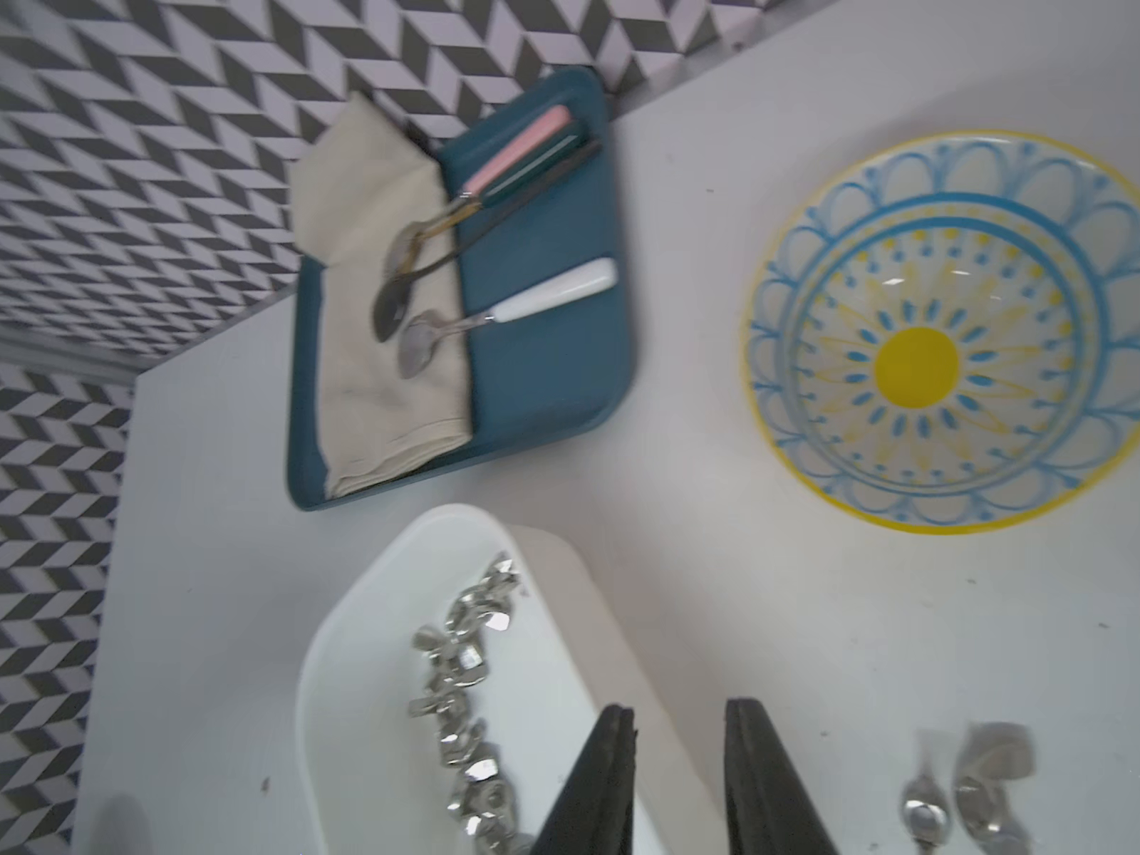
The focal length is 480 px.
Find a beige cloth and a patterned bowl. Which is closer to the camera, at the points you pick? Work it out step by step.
Beige cloth: at (365, 182), depth ~ 33.6 cm
Patterned bowl: at (963, 336), depth ~ 18.2 cm
Depths: 18.2 < 33.6
Answer: patterned bowl
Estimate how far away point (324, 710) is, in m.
0.245
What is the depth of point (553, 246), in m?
0.287
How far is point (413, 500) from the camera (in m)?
0.309
